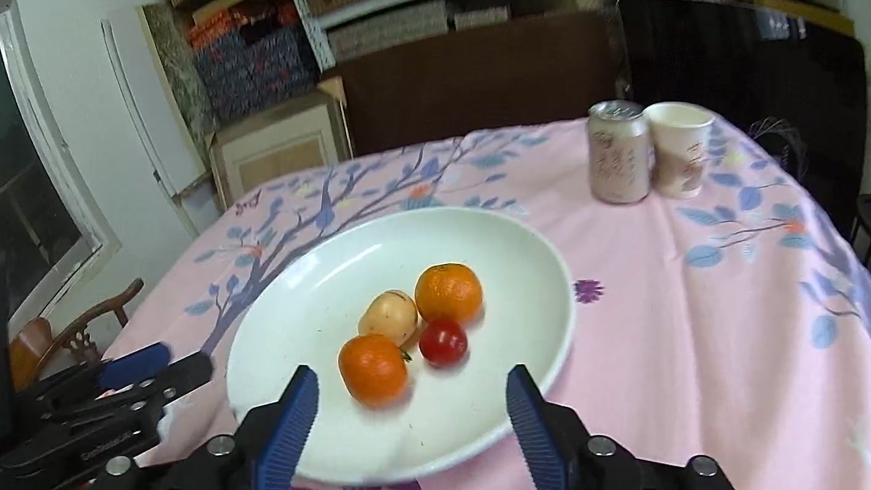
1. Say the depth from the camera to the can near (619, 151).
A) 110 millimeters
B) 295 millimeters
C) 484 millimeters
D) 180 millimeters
B
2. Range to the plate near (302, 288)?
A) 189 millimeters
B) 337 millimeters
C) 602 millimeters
B
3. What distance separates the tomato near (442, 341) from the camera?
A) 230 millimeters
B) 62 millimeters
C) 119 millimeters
A
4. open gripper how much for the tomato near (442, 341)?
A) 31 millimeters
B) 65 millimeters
A
